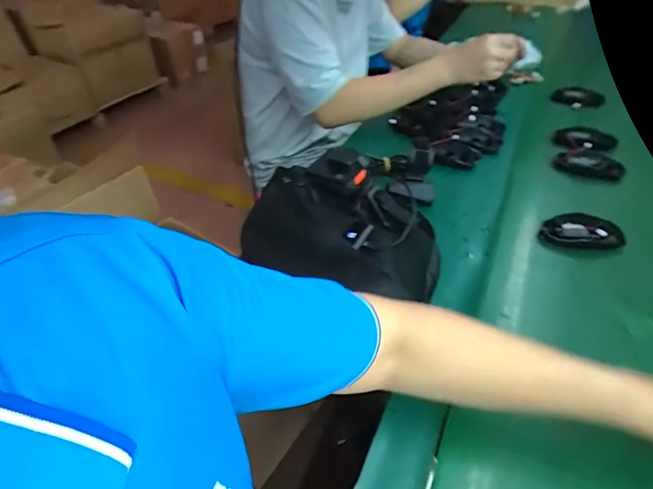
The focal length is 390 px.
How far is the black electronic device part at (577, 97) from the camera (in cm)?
84.5
